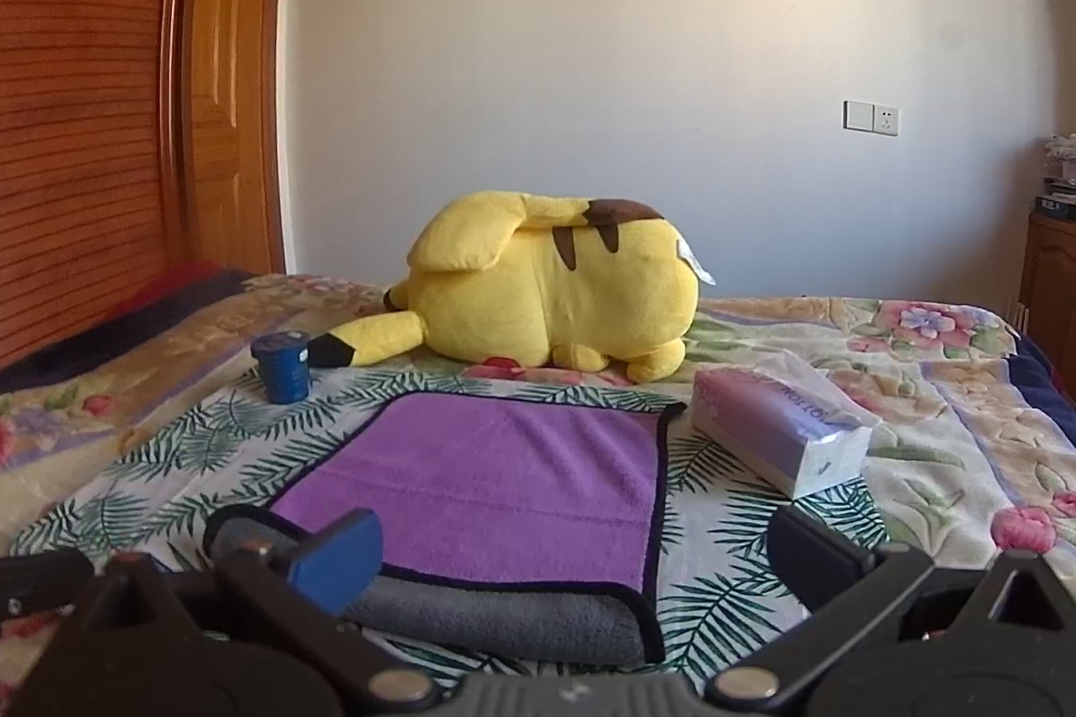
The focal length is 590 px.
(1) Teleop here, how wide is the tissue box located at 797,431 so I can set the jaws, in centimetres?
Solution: 10.1 cm
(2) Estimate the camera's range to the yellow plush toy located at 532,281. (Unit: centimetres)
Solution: 73.3 cm
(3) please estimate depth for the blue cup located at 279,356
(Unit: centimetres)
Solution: 56.8 cm
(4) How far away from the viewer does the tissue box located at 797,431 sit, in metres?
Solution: 0.436 m
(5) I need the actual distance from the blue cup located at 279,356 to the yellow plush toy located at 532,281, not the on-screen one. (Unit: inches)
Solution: 12.7 in
